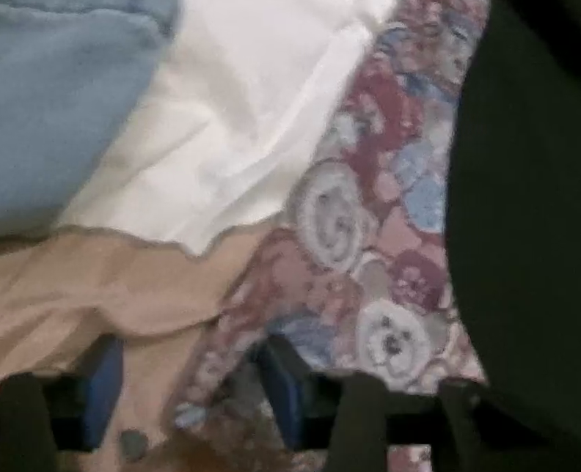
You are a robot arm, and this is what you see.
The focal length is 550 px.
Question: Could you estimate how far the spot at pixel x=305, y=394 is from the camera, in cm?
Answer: 10.6

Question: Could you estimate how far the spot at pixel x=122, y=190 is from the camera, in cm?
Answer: 16.2

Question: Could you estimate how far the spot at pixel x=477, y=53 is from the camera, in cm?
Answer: 24.9

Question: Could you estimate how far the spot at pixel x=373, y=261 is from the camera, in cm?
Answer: 19.6

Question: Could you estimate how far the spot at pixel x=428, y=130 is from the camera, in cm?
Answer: 22.2

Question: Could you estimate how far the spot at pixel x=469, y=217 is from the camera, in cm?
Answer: 22.3

